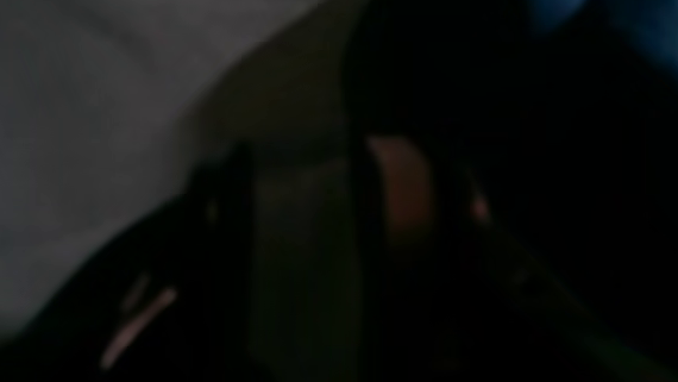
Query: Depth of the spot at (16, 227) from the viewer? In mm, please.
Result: 138 mm.
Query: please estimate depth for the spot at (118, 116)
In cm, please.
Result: 15.0 cm.
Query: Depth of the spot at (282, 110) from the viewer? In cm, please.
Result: 16.4 cm.
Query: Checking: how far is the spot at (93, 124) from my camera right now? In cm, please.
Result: 14.8 cm.
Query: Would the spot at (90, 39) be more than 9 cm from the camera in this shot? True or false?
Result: True.
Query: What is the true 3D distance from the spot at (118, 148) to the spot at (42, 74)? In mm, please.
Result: 22 mm.
